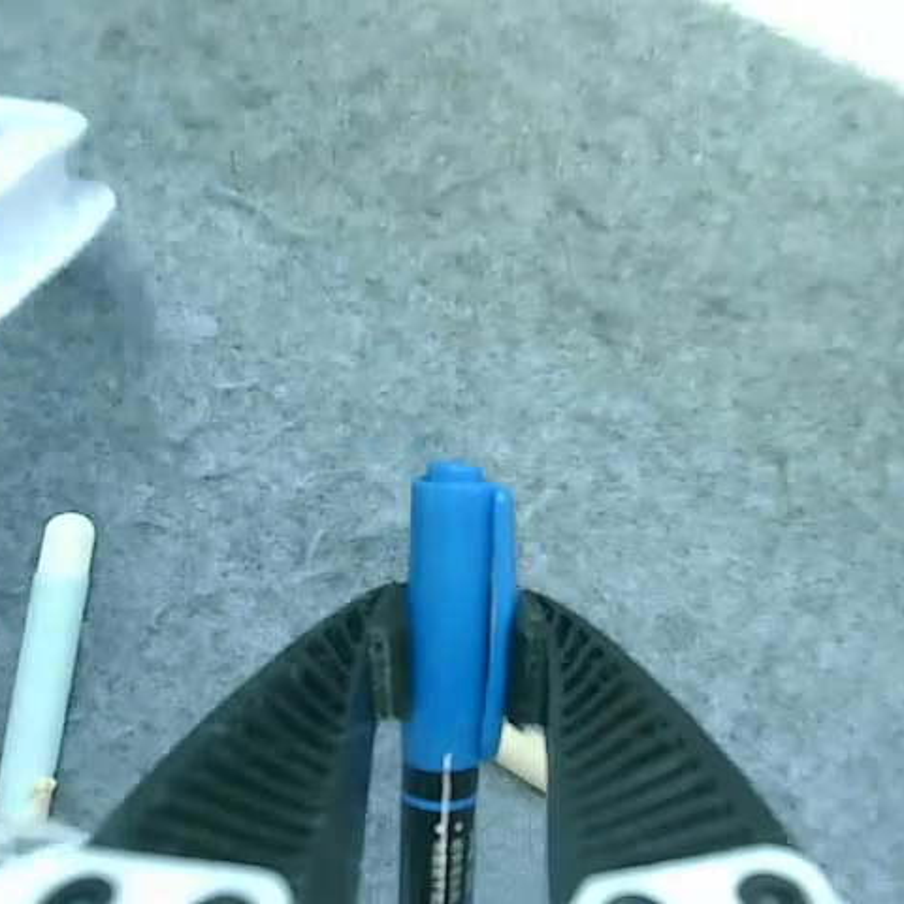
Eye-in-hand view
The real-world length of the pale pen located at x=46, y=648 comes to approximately three inches.
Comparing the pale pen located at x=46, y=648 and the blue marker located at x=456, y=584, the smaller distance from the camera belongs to the blue marker.
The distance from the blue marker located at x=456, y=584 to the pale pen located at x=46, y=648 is six inches.
